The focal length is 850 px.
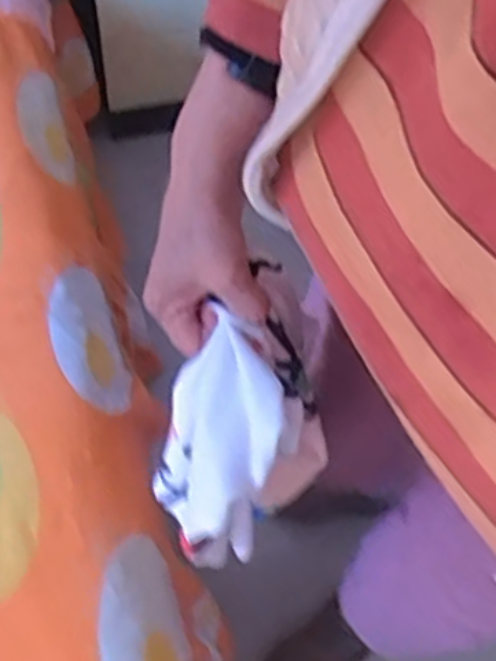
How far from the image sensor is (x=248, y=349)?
510mm

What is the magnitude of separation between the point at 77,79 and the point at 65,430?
872 mm

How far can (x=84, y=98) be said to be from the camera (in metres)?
1.594

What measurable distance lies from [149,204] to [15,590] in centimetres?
111.0

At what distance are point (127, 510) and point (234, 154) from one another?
52.1cm

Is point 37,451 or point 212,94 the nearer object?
point 212,94

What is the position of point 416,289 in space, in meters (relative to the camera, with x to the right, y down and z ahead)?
(0.061, -0.015, 0.305)

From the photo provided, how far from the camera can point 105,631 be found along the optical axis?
789mm

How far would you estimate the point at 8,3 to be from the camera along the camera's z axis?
1.301 m

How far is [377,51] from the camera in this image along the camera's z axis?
27.9cm

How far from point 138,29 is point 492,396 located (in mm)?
1453

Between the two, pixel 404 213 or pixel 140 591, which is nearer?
pixel 404 213

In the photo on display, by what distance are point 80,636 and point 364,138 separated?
26.39 inches

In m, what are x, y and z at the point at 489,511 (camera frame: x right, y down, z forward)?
(0.093, 0.070, 0.326)

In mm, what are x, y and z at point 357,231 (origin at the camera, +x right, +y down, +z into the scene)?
(42, -38, 319)

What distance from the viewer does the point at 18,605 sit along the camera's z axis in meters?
0.806

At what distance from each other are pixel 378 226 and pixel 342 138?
1.36 inches

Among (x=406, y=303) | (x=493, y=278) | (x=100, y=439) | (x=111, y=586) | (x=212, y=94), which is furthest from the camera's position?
(x=100, y=439)

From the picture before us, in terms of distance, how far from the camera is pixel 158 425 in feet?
3.109

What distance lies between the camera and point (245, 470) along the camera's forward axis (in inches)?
20.55

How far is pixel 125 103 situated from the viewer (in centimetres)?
171.1

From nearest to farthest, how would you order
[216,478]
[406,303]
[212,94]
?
[406,303] → [212,94] → [216,478]

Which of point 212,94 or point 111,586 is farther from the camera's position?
point 111,586
